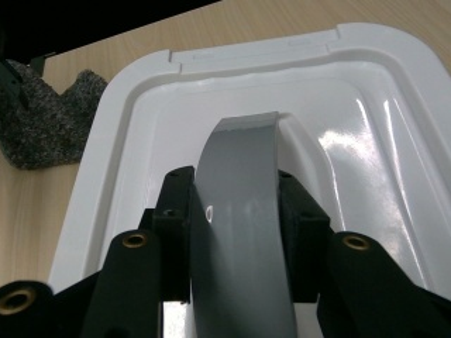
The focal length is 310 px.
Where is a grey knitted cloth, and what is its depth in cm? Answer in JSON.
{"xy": [40, 131], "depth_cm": 30.1}
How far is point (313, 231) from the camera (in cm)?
7.0
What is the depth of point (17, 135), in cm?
30.6
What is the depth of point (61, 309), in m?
0.06
